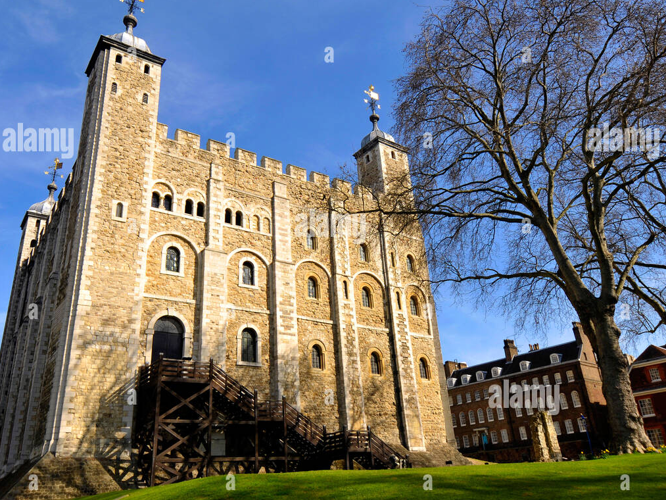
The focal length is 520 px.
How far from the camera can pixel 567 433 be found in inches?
1691

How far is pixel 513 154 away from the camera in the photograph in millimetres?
15134

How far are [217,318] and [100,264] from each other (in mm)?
5081

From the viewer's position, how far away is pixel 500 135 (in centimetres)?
1511

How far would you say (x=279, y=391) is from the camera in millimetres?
22104

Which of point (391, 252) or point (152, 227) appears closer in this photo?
point (152, 227)

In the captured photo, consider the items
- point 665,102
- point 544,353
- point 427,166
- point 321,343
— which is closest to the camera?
point 665,102

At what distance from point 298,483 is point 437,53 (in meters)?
12.5

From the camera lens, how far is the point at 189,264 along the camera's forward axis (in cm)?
2238

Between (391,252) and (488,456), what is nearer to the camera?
(391,252)

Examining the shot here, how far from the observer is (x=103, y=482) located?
1652 centimetres

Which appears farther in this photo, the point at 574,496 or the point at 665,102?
the point at 665,102

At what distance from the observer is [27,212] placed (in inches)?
1492

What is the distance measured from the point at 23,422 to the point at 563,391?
40.3 metres

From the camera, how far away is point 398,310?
2852cm

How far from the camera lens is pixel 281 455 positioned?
20124 millimetres

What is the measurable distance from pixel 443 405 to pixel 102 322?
17.8 meters

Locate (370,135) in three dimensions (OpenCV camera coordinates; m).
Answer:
(2.38, -7.27, 33.03)

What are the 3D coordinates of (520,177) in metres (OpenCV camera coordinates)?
(5.45, -2.11, 15.16)

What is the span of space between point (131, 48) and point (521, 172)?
1893 cm

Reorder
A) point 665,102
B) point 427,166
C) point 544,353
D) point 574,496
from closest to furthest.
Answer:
point 574,496 < point 665,102 < point 427,166 < point 544,353

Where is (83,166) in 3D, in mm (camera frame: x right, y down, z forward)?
(-10795, -3620, 22432)

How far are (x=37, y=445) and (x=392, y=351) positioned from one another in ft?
53.8
